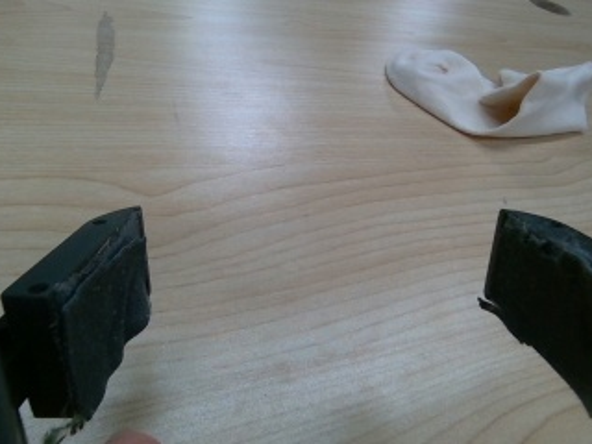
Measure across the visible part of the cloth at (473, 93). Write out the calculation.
Actual size ≈ 12.3 cm
Edge pixels: (394, 87), (584, 102)
Size in the image = √((584 - 394)² + (102 - 87)²) = 191 px
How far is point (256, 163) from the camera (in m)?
0.176
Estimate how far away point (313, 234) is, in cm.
15.5
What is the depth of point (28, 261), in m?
0.124
